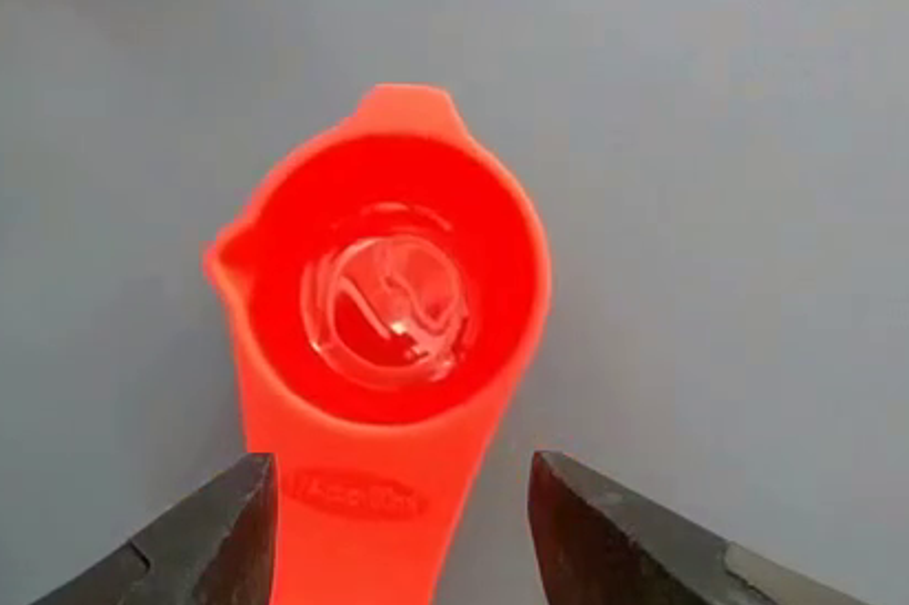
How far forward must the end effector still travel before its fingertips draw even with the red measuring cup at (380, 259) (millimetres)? 44 millimetres
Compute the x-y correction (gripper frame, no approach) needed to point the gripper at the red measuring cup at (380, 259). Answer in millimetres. left: 6 millimetres, then up: 28 millimetres
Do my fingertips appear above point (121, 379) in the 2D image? no
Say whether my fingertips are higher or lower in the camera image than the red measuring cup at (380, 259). lower
